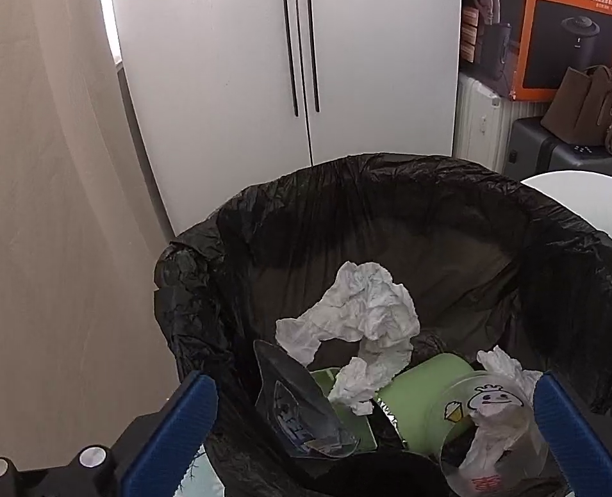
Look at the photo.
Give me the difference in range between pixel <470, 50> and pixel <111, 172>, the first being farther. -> 10.6 in
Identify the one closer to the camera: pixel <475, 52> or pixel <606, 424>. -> pixel <606, 424>
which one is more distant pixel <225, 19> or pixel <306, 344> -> pixel <225, 19>
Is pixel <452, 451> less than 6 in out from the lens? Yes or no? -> no
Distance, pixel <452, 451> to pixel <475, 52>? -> 46.1 in
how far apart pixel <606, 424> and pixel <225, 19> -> 44.1 in
